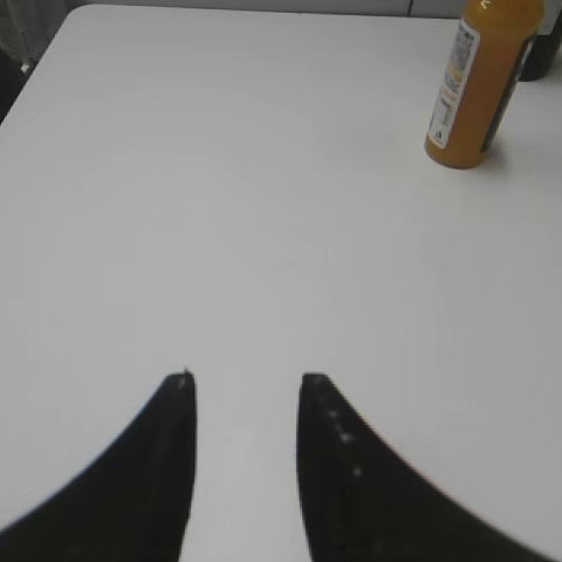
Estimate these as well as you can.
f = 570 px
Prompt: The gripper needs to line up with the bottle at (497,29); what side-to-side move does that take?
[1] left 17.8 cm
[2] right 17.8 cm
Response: [2] right 17.8 cm

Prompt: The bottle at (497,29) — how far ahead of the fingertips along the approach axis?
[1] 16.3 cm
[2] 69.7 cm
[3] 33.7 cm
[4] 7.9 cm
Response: [3] 33.7 cm

